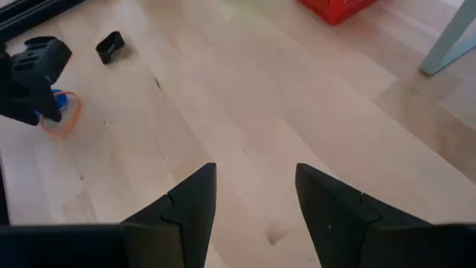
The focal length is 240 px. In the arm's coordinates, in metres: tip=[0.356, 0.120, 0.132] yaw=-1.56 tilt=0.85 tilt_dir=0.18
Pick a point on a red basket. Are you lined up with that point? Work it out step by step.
Red basket: at (332, 16)
Spot straight below the gripper: (275, 218)
Gap right in the picture ≈ 0.096 m
Gap up in the picture ≈ 0.252 m
Picture right, in the arm's axes = (cos(yaw), sin(yaw)) = (cos(-1.56), sin(-1.56)) = (0.011, -1.000)
Picture up, in the arm's axes = (-sin(yaw), cos(yaw)) = (1.000, 0.011)
Move = gap right × picture right + gap up × picture up = 0.096 × (0.011, -1.000) + 0.252 × (1.000, 0.011) = (0.253, -0.093) m
Goal = tip + move = (0.356, 0.120) + (0.253, -0.093) = (0.609, 0.027) m
Length of the move = √(0.253² + (-0.093)²) = 0.270 m
Lined up (within 0.02 m)? 0.270 ≥ 0.02, so no
